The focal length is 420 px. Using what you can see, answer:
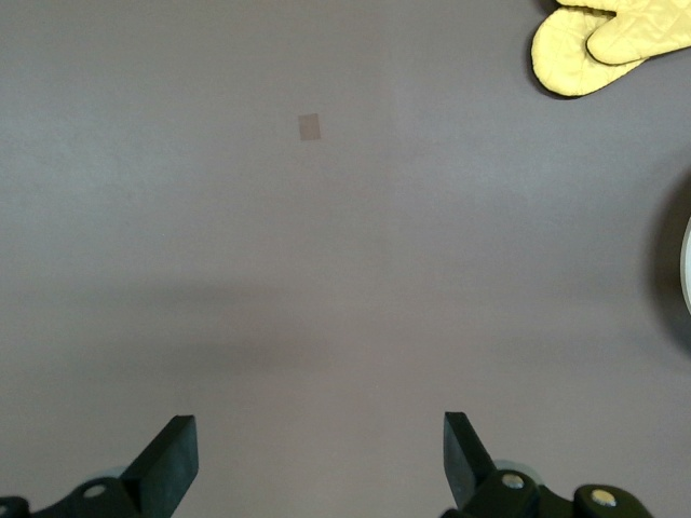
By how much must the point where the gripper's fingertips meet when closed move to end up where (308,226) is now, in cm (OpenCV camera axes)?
(-3.9, -10.8, 34.1)

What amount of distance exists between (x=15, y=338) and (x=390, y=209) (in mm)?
502

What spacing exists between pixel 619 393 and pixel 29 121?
80.6cm

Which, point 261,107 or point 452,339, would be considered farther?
point 452,339

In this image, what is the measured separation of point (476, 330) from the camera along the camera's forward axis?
20.65 inches

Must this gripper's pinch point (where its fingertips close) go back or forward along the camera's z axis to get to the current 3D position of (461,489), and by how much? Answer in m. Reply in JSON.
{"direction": "back", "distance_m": 0.038}

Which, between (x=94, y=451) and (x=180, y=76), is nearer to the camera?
(x=180, y=76)

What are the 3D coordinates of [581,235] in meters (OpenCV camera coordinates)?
(0.285, -0.034, 0.510)

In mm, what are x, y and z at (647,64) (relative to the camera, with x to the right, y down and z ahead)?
(349, -233, 485)

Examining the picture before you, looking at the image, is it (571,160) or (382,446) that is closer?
(571,160)

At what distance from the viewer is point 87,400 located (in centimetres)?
53.9

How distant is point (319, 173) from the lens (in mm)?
500

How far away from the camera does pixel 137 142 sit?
0.499 metres

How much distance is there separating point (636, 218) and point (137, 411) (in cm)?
67.4

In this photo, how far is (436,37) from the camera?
1.589 feet

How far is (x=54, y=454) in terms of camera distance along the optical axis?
21.58 inches

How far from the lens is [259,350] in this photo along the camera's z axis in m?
0.527

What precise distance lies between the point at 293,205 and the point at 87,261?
0.267 metres

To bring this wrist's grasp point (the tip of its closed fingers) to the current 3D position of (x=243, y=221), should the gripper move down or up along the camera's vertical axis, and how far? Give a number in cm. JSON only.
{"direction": "up", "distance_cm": 11.2}

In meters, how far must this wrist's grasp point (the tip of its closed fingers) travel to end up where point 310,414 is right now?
0.399

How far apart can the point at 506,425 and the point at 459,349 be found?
0.400ft

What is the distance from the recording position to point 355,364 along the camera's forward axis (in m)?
0.530

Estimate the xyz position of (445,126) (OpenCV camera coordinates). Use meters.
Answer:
(0.115, -0.163, 0.496)

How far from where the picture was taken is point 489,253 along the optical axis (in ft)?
1.683

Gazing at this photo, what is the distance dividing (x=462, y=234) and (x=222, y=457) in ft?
1.384
